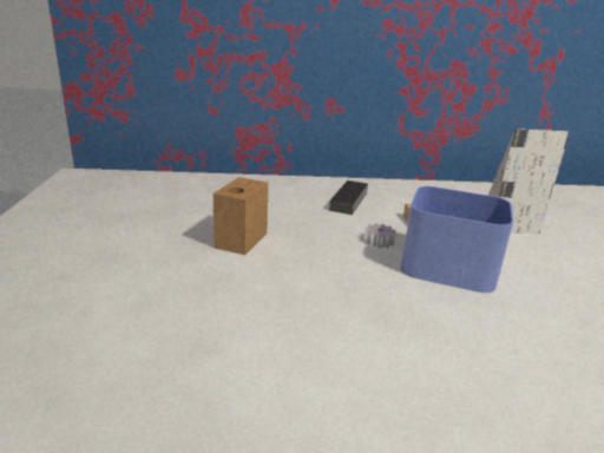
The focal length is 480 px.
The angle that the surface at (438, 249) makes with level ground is 90°.
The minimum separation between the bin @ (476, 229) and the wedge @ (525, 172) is 7.9 cm.
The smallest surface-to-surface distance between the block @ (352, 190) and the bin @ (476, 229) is 10.5 cm.
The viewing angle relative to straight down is 65°.
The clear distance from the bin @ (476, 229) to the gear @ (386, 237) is 1.7 cm.
